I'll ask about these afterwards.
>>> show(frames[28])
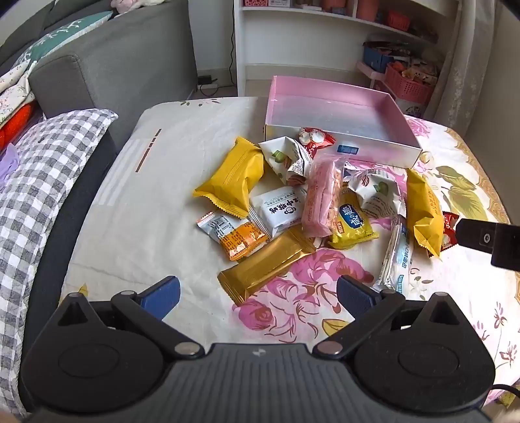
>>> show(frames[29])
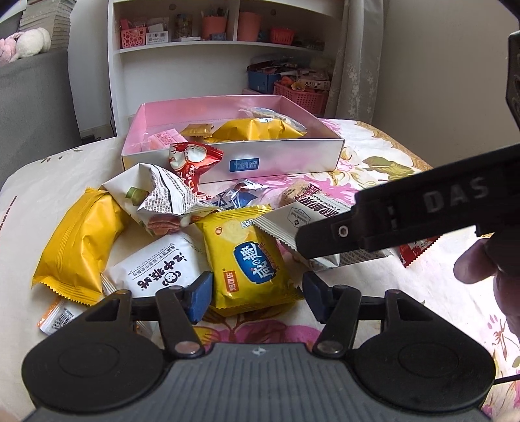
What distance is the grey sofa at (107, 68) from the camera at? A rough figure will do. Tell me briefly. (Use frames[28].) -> It's roughly 371 mm from the lens.
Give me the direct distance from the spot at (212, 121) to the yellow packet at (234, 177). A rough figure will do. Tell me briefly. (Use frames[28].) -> roughly 185 mm
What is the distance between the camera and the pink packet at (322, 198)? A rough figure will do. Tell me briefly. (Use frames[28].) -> 242 mm or so.
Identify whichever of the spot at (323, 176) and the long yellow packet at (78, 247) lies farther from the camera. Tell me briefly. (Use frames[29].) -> The farther one is the spot at (323, 176).
